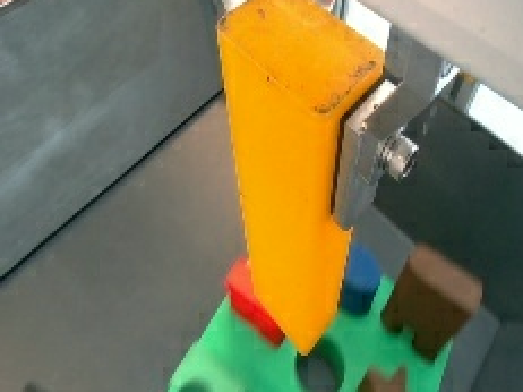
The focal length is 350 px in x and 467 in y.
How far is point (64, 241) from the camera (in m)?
0.479
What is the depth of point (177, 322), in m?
0.434
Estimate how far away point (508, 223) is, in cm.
39.8
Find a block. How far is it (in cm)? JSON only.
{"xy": [433, 297], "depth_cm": 30.7}
